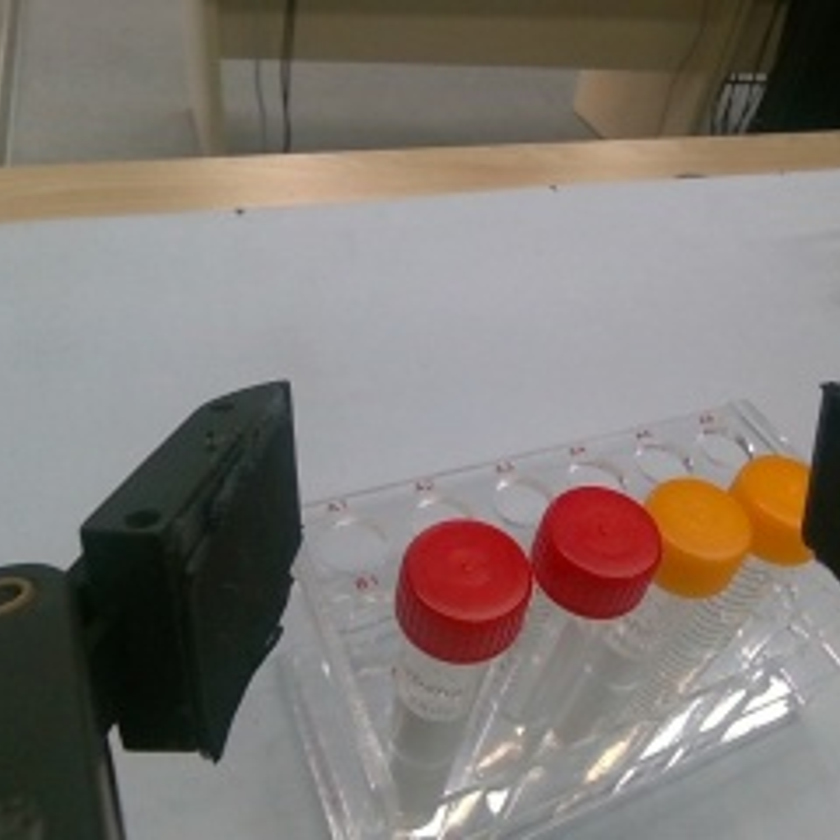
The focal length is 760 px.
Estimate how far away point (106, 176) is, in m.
0.46
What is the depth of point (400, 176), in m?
0.51
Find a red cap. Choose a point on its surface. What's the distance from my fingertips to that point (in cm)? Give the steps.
Where the fingertips would meet: pixel (543, 434), depth ≈ 11.2 cm
Red cap: pixel (463, 596), depth ≈ 11.5 cm
Forward = object depth − fingertip depth = 11.5 − 11.2 = 0.3 cm
Right of the fingertips ≈ -1.2 cm
Down from the fingertips ≈ 2.5 cm
Distance = √(forward² + right² + down²) = √(0.3² + (-1.2)² + 2.5²) = 2.8 cm
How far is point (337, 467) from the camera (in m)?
0.30
